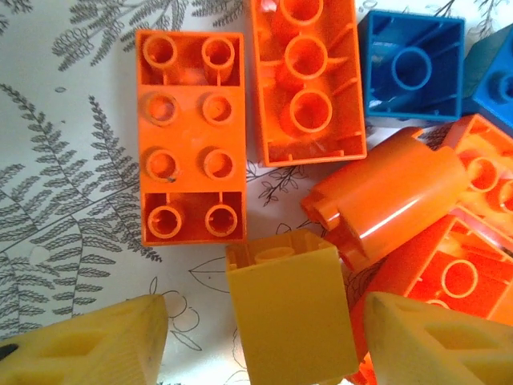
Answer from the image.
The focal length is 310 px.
Relative to the upturned blue brick at (413, 67), which way is the yellow brick at (288, 308) in the photo: right or left? Answer: left
Is the 2 inches opening of the gripper wide enough for the studded red-orange brick at (191, 136)? Yes or no? Answer: yes
Should the studded red-orange brick at (191, 136) go down or up in the frame in order to reach the upturned blue brick at (413, 67)? Answer: up
Tell me whether the studded red-orange brick at (191, 136) needs to go down or up in the image to reach the yellow brick at (288, 308). Answer: down
